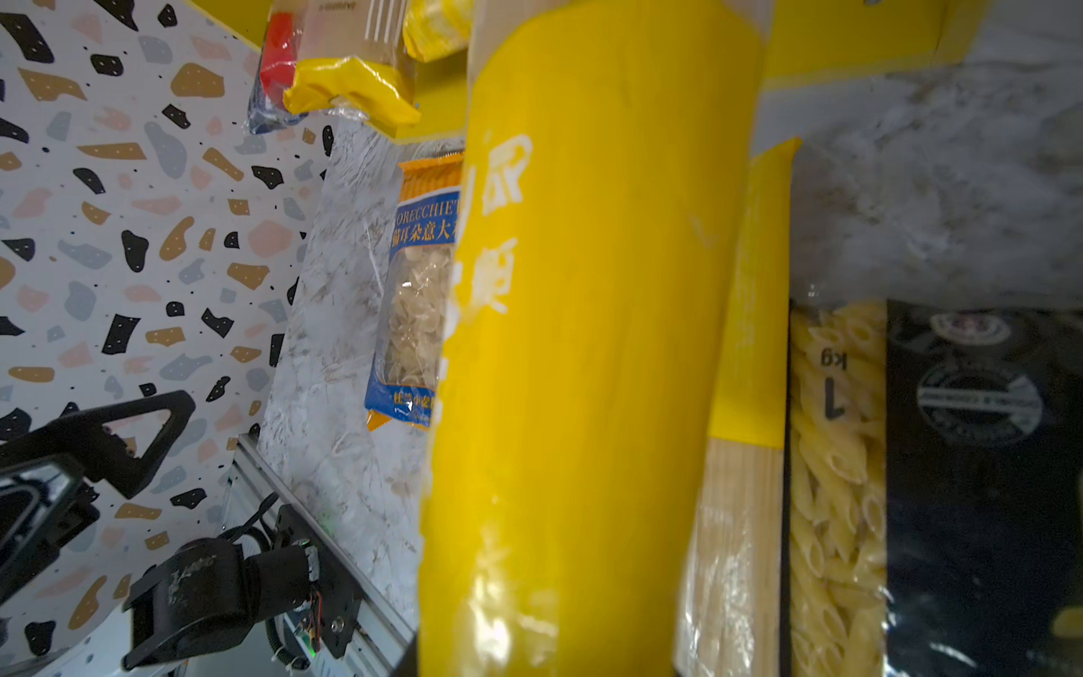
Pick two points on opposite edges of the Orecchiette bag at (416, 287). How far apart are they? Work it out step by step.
Real span ~ 24.1 cm
Opposite edges: (396, 418), (436, 158)
Span in pixels = sqrt((436 - 396)**2 + (418 - 158)**2) = 263 px
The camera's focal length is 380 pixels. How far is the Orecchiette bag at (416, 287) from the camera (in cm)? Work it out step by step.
Depth = focal length * real span / span in pixels = 380 * 24.1 / 263 = 34.8 cm
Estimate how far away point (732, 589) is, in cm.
18.0
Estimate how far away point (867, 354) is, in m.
0.164
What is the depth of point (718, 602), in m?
0.184
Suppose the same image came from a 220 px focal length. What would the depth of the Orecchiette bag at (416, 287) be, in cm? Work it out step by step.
Depth = focal length * real span / span in pixels = 220 * 24.1 / 263 = 20.2 cm
